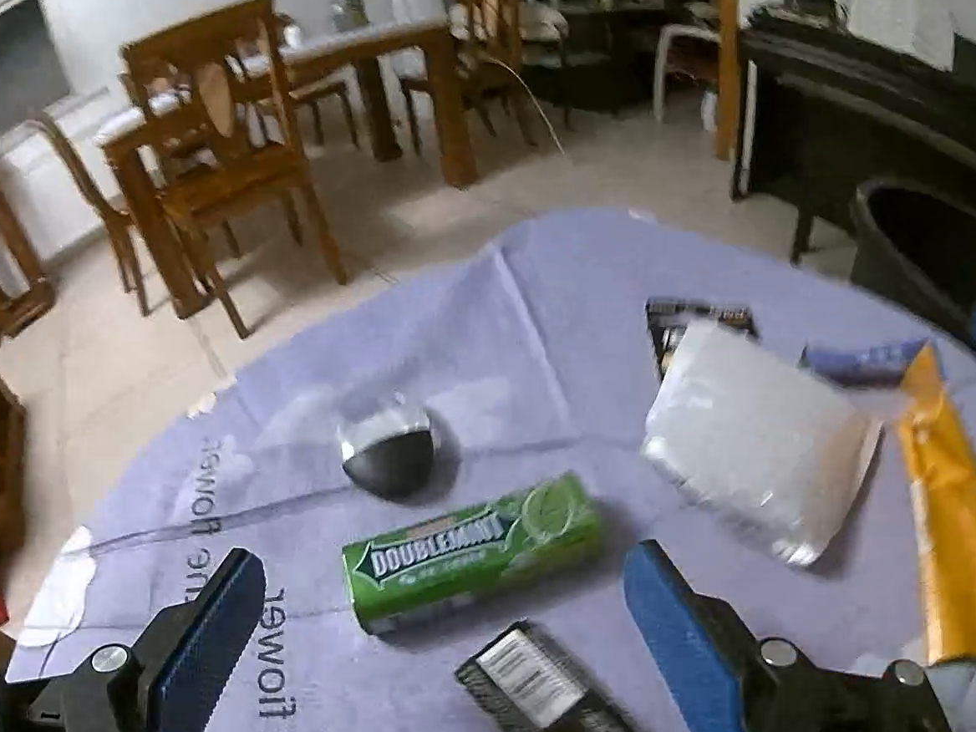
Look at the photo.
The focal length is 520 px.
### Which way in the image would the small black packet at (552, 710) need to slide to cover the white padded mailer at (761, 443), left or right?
right

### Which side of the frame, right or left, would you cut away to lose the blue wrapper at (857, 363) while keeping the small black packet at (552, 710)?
right

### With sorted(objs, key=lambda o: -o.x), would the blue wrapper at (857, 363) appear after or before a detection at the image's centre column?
before

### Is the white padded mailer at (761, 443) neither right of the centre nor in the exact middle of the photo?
no

